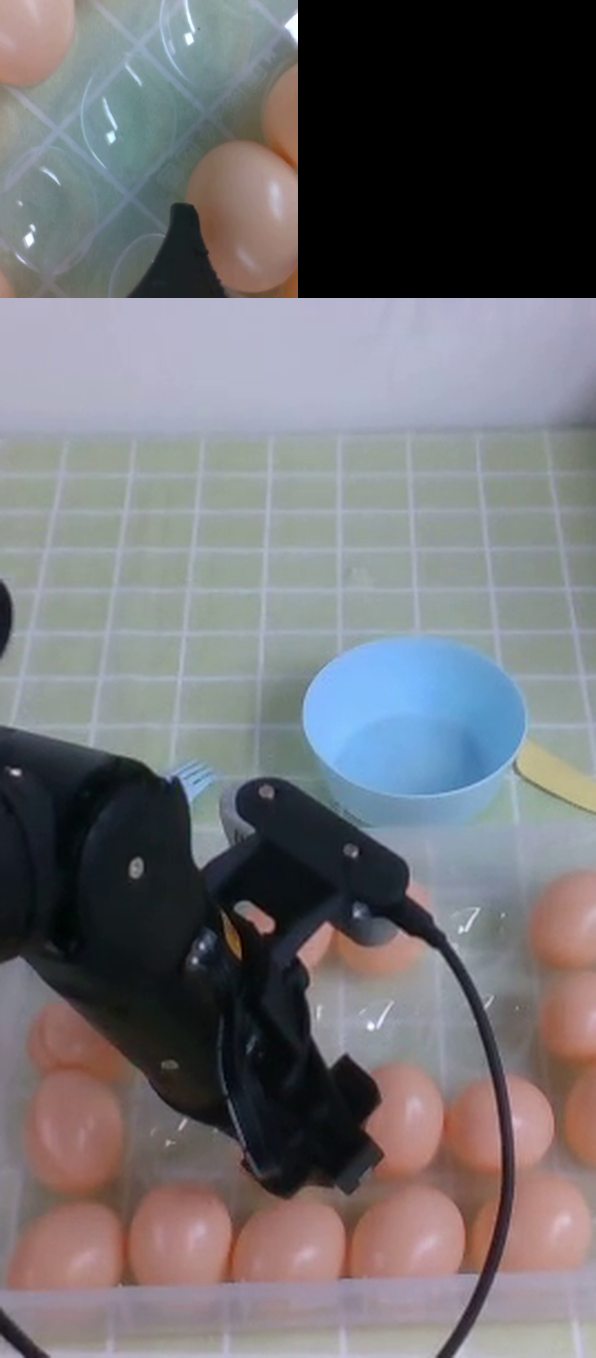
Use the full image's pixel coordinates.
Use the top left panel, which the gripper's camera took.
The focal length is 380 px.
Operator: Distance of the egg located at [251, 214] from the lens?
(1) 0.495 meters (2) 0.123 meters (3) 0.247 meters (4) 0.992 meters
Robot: 2
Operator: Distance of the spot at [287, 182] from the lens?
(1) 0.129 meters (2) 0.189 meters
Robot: 1
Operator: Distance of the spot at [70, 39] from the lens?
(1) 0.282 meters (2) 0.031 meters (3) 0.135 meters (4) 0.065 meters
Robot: 3
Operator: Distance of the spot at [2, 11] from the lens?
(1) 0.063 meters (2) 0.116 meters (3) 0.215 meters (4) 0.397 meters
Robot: 2
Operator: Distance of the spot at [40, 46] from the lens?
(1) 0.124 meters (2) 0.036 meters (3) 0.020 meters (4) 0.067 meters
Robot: 1
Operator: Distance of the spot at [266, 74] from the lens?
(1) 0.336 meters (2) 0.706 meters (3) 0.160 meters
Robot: 3
